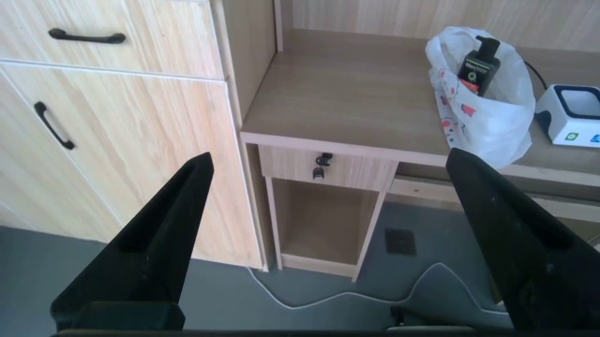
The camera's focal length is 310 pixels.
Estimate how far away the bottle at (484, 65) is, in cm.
53.3
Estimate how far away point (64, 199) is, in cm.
83.3
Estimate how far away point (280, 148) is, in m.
0.575
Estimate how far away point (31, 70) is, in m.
0.513
